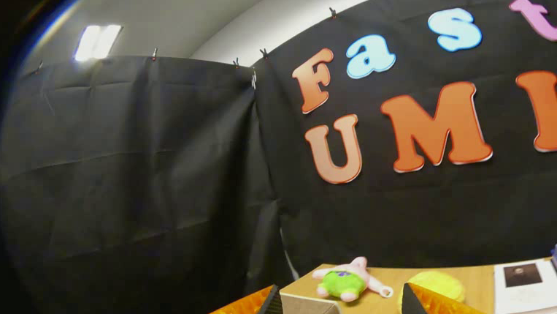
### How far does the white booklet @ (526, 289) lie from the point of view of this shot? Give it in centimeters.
21.0 cm

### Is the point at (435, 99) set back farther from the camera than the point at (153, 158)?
No

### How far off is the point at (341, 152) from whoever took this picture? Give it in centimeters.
101.0 cm

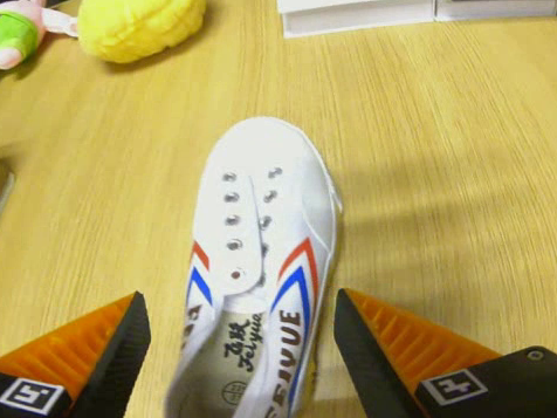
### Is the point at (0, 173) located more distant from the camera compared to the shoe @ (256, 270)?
Yes

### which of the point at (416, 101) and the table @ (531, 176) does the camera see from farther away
The point at (416, 101)

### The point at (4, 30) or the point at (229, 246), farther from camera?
The point at (4, 30)

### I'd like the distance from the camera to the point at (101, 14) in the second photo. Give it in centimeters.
31.1 cm

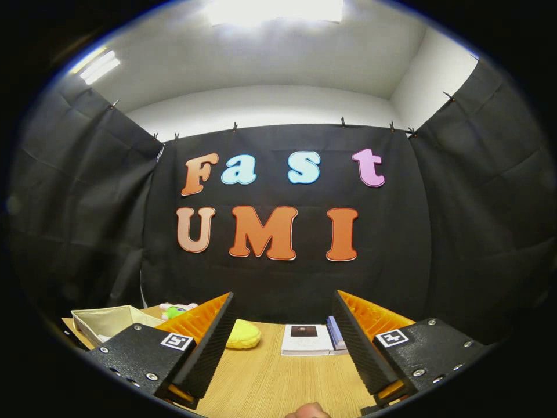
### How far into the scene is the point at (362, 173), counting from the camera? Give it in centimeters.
94.5 cm

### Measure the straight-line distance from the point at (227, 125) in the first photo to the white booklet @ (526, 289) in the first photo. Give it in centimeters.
146.7 cm

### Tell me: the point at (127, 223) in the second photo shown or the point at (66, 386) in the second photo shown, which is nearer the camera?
The point at (66, 386) in the second photo shown

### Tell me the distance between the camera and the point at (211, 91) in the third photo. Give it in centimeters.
219.6 cm

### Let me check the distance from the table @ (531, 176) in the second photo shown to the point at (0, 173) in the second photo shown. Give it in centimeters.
48.4 cm

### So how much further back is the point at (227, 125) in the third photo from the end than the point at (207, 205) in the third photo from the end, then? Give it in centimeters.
25.7 cm

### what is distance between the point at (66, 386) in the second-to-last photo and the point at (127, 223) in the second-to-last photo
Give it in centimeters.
22.0 cm

